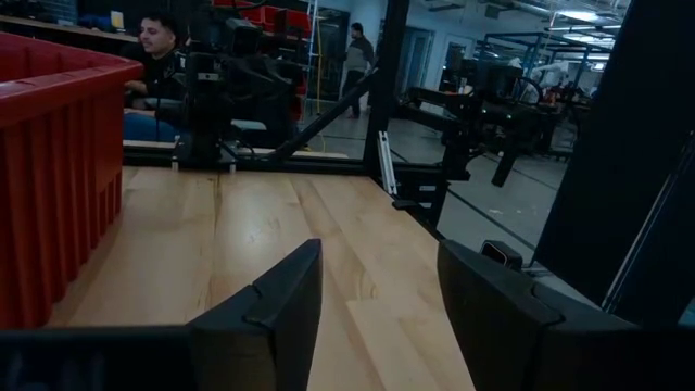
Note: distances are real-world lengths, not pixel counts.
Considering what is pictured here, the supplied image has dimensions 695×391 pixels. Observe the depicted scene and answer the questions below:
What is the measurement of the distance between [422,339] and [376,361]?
62 mm

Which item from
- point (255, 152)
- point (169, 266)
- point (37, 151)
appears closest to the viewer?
point (37, 151)

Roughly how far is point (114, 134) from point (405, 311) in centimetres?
39.5

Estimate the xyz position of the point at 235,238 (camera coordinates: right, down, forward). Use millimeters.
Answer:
(-157, 54, 478)

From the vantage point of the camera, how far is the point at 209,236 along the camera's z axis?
1.542 ft

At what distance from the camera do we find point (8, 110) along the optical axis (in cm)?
18.5

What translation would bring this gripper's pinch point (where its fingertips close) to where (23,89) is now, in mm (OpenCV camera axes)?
(-201, -83, 94)

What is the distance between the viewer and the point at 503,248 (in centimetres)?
46.3

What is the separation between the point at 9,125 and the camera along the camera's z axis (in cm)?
20.1

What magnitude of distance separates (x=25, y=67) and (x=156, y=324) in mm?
377

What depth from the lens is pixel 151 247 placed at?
0.427m

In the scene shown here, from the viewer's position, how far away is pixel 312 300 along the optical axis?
0.290 feet

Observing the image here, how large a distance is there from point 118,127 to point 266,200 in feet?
0.824

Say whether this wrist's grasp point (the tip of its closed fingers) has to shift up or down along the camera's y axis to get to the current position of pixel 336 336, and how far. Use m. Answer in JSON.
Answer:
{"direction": "down", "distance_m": 0.115}

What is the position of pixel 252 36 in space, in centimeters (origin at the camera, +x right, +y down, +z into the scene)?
(-15.9, -26.4, 56.8)

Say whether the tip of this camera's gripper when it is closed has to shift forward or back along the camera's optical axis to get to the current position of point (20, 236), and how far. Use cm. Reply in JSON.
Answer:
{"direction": "forward", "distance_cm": 12.4}

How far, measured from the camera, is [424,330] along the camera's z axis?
371 mm

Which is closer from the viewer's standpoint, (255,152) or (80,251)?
(80,251)

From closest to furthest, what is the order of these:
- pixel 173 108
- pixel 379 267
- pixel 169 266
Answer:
pixel 169 266
pixel 379 267
pixel 173 108

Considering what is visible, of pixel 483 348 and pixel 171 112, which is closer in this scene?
pixel 483 348

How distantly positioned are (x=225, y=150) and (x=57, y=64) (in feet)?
1.132

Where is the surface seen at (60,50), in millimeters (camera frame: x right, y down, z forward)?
(-363, -185, 435)

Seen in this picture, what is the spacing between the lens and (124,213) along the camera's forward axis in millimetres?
491

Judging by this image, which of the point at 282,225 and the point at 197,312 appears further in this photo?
the point at 282,225

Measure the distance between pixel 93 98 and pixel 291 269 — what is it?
0.344 metres

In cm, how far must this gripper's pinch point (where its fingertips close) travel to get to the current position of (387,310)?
30.3

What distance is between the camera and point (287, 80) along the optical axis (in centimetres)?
59.1
